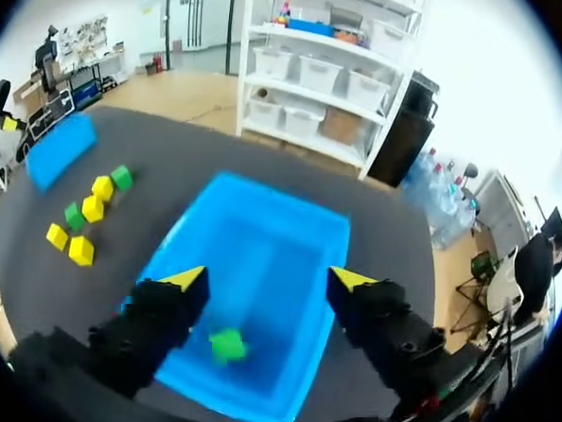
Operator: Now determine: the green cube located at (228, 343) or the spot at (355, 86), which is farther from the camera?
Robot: spot at (355, 86)
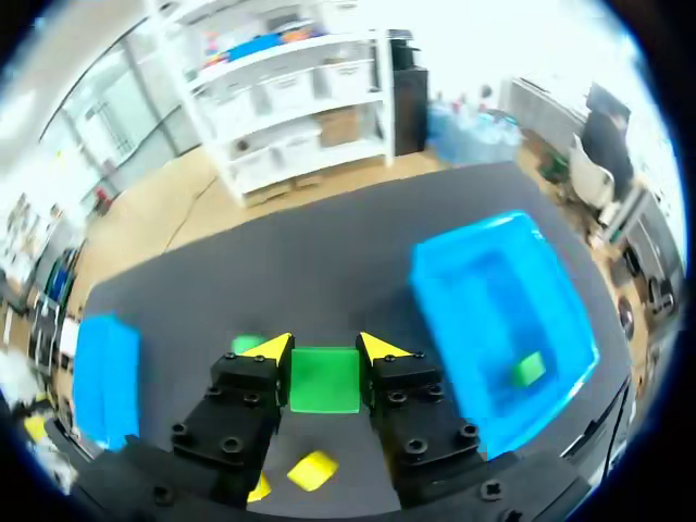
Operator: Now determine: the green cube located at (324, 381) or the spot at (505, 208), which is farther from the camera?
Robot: spot at (505, 208)
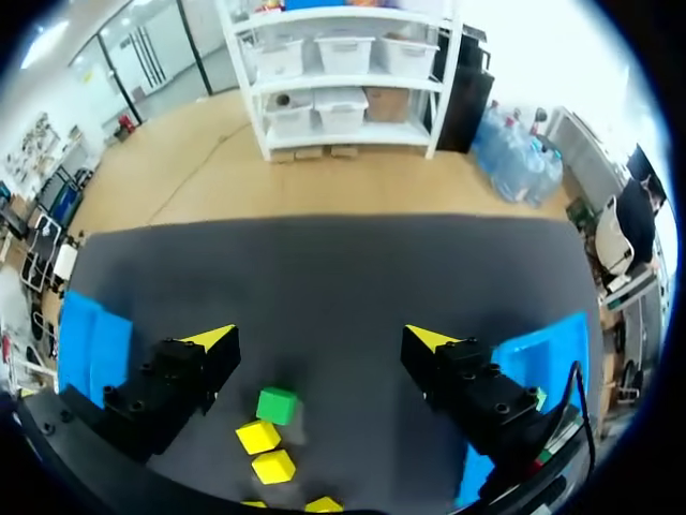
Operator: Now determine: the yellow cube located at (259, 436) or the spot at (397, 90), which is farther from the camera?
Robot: spot at (397, 90)
